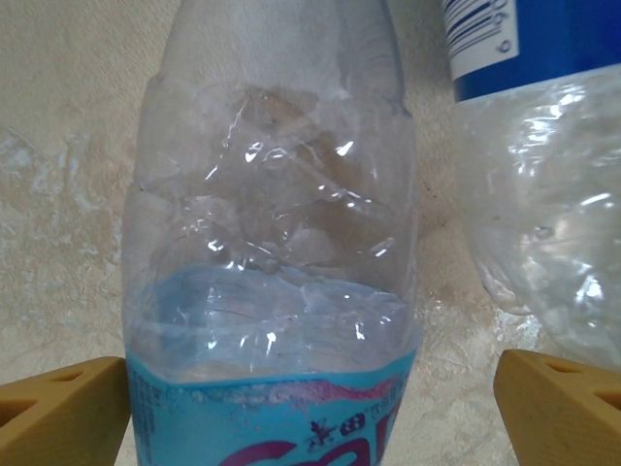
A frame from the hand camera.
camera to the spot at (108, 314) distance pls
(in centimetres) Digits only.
13
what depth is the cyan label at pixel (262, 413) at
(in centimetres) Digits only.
7
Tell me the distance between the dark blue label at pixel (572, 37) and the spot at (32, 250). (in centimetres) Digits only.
15
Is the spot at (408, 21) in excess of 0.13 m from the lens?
No
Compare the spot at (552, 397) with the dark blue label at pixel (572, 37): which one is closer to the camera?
dark blue label at pixel (572, 37)
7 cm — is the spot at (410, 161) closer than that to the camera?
No
